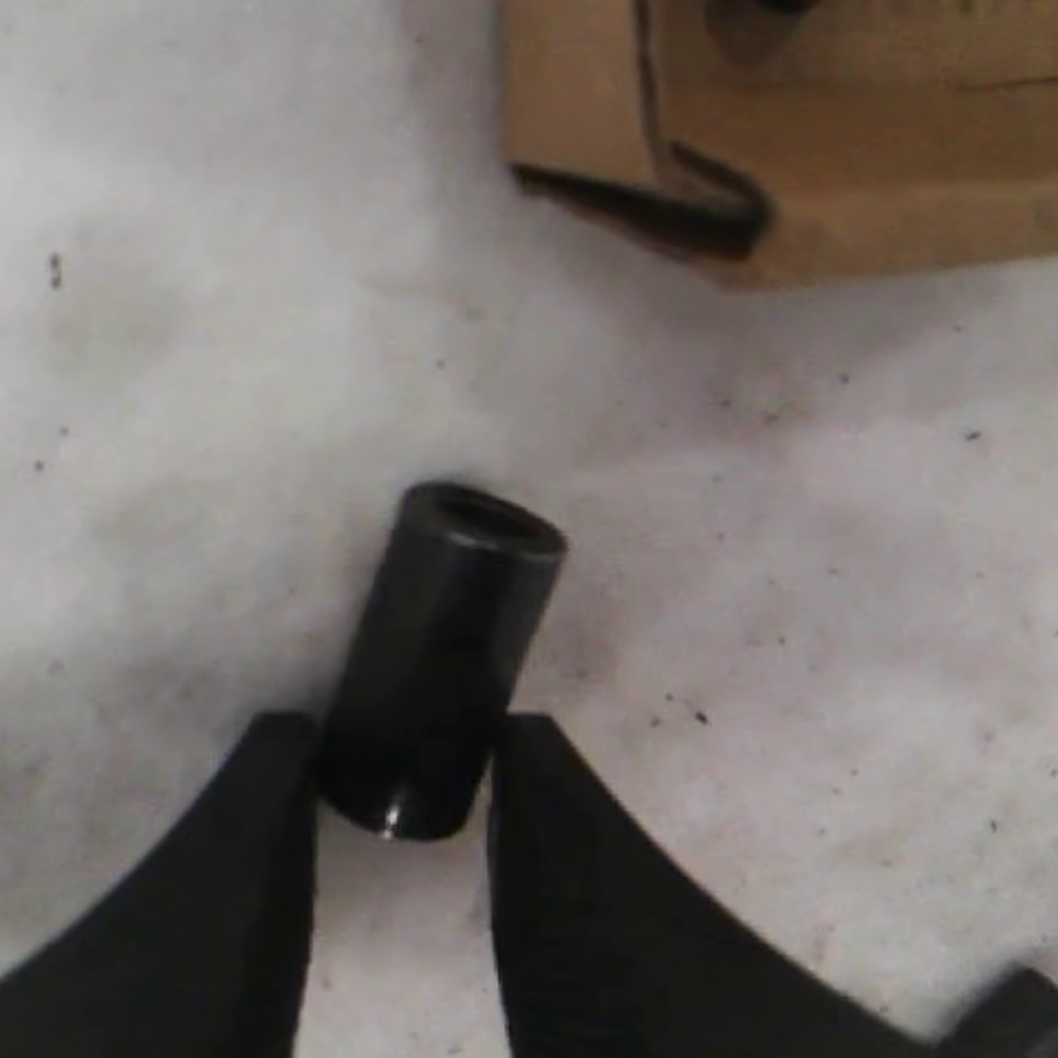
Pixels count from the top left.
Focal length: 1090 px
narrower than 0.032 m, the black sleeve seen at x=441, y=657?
yes
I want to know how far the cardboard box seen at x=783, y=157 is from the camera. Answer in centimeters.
8.5 cm
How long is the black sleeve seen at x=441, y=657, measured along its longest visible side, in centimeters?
3.7 cm
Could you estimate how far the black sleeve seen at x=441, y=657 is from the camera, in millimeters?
107 mm
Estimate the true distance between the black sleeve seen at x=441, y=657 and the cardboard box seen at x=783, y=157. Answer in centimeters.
5.4 cm
